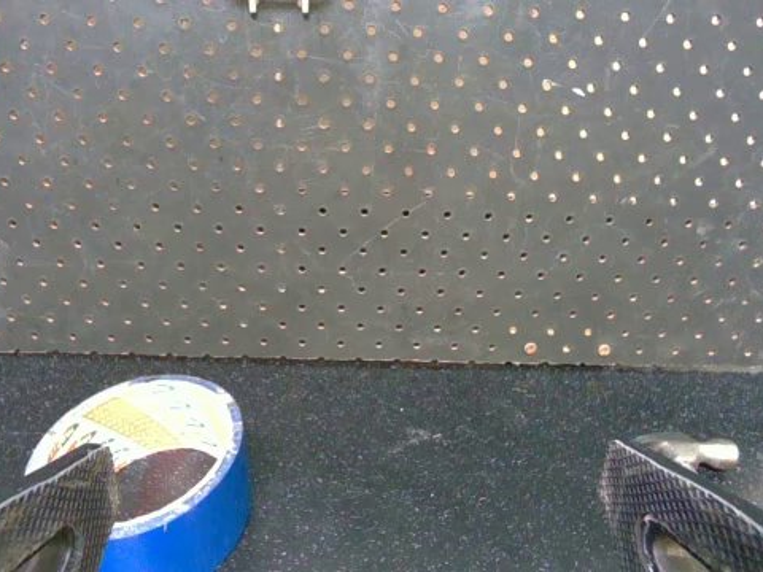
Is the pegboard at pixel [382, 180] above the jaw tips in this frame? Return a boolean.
True.

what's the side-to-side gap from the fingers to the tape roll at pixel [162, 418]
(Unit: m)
Probably 0.107 metres left.

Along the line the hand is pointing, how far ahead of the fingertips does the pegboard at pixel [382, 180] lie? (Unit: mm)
Close to 233 millimetres.

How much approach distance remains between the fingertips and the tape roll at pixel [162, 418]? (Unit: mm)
It's 135 millimetres.

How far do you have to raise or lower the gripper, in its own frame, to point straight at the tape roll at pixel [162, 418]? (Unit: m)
You'd move 0.116 metres down.

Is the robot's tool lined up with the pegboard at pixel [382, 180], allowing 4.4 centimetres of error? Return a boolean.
true

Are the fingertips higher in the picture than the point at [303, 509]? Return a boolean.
True.

